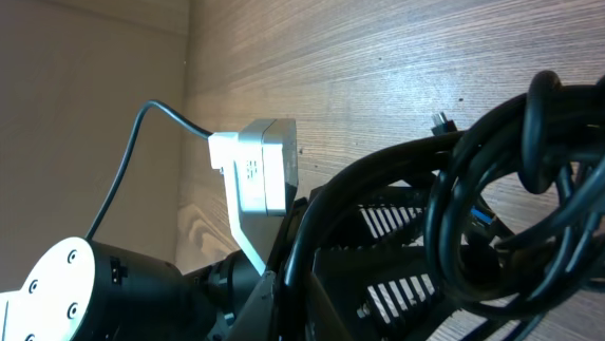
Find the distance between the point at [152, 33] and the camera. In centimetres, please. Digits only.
85.9
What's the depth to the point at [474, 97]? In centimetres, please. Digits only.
28.9
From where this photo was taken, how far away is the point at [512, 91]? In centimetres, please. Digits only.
26.5
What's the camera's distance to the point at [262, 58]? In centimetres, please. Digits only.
58.0
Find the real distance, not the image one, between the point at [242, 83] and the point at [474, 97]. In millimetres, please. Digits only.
448
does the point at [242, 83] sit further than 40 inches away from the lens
No
